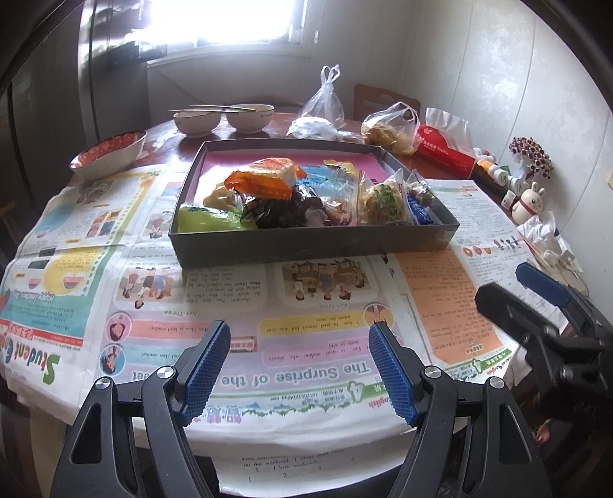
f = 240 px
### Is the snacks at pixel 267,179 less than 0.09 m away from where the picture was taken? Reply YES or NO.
NO

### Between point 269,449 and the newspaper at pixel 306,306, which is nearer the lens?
point 269,449

